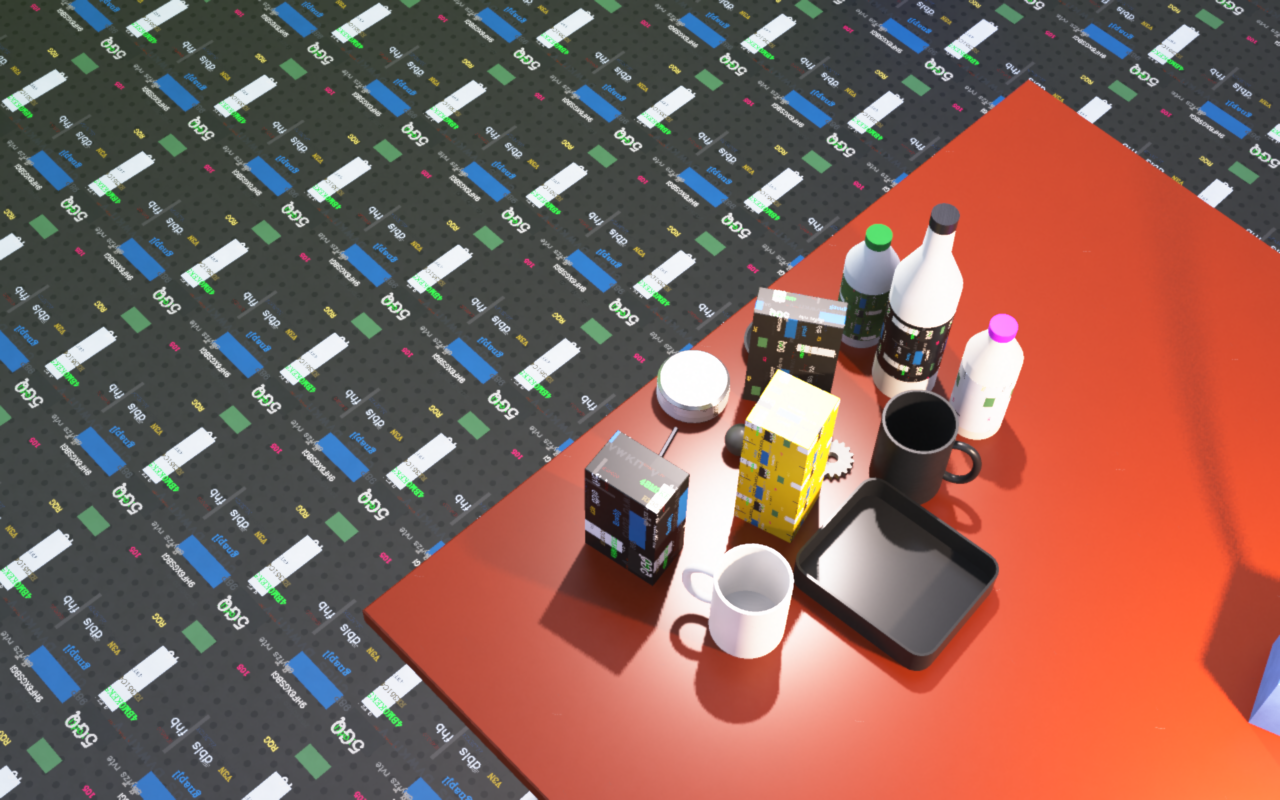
The can @ (693, 386) and the mug @ (919, 431) are 0.9 feet apart.
The distance between the lens and the spot at pixel (688, 353) is 6.8 feet.
As far as I can tell, the bottle @ (867, 286) is 6.7 feet from the camera.
Comparing how far the tray @ (895, 573) and the spot at pixel (13, 677) are from the camera, the farther is the spot at pixel (13, 677).
The depth of the mug @ (919, 431) is 6.7 feet.
The camera is separated from the can @ (693, 386) by 6.7 feet.
The image puts the spot at pixel (1204, 205) at a depth of 7.4 feet.
